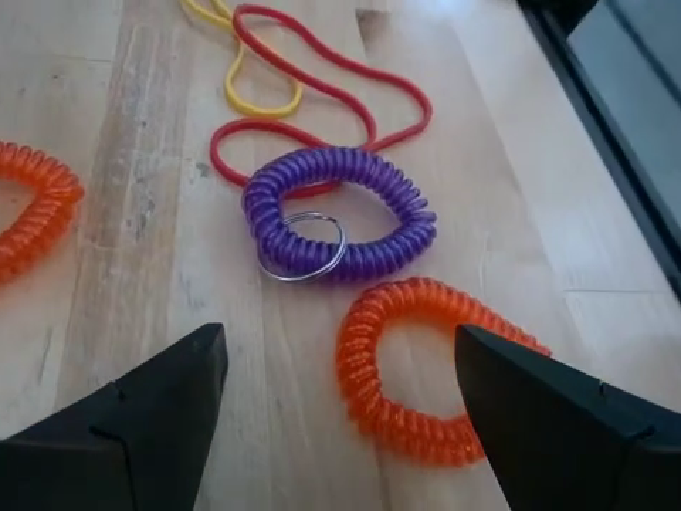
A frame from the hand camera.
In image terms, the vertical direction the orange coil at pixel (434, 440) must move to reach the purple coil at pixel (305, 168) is up.
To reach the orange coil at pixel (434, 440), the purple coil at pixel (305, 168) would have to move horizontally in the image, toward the right.
